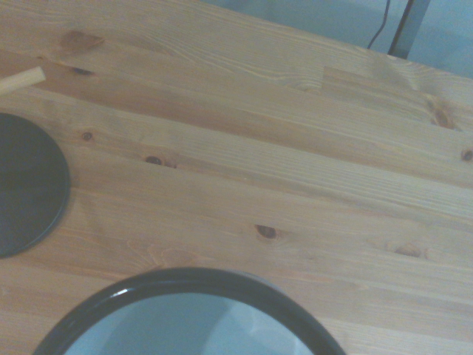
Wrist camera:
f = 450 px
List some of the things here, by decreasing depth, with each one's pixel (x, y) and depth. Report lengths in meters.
1. dark gray round plate: [35, 182]; 0.480 m
2. wooden stick: [26, 78]; 0.294 m

